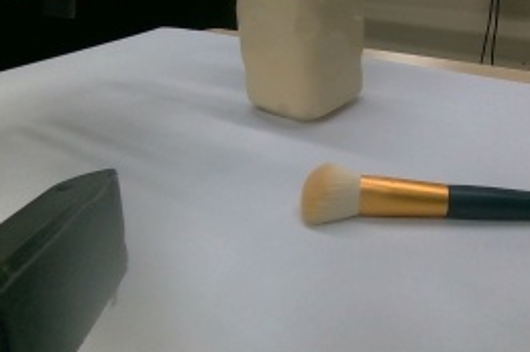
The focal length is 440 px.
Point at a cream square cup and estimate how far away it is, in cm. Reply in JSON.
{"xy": [298, 15], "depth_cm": 30.7}
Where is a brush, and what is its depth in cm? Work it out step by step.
Location: (345, 194)
Edges: (302, 194), (518, 190)
Span in pixels = √((518 - 302)² + (194 - 190)²) = 216 px
Physical span ≈ 11.4 cm
Distance from the camera = focal length · physical span / span in pixels = 440 · 11.4 / 216 = 23.2 cm
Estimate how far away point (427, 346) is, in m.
0.17
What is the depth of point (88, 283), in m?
0.07
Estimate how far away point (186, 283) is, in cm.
20.8
